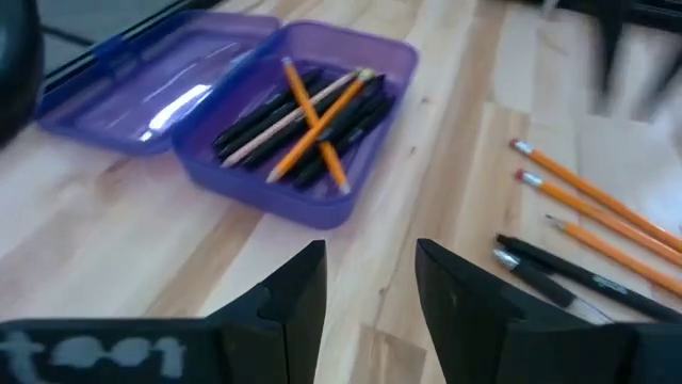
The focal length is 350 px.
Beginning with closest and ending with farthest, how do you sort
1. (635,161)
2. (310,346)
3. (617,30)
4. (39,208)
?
(310,346)
(617,30)
(39,208)
(635,161)

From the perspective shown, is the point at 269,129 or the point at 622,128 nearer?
the point at 269,129

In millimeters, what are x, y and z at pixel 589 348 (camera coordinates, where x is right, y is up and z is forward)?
(31, -19, 43)

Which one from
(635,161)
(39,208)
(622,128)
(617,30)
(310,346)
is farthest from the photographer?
(622,128)

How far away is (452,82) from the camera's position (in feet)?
1.213

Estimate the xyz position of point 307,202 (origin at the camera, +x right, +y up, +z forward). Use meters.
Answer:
(-0.022, -0.004, 0.215)

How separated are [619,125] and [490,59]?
5.95 inches

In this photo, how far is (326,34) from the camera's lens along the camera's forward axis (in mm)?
349

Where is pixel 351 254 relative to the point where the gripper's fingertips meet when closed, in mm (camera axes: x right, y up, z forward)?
(-5, -20, 122)

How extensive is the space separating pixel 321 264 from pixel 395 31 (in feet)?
1.374

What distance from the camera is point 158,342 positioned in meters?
0.035

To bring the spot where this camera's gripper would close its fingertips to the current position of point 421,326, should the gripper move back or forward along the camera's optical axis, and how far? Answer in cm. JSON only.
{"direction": "forward", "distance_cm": 9.5}

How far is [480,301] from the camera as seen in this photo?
0.068 m

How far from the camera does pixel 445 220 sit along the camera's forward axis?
0.836ft

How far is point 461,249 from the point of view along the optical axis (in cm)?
24.0

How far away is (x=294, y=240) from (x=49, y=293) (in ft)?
0.479

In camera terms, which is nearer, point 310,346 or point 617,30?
point 310,346

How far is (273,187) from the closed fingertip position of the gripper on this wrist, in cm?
12.4

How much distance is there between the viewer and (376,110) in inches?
12.12

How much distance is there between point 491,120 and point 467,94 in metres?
0.042

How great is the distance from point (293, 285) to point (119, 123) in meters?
0.294

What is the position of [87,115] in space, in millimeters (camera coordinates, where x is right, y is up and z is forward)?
(-221, 69, 295)

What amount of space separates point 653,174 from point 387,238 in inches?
10.05

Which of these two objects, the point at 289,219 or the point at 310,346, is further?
the point at 289,219

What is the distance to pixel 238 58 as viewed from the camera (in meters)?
0.362

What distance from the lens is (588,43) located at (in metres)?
0.449

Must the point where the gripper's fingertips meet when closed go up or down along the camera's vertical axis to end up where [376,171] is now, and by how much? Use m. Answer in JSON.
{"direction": "up", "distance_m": 0.039}
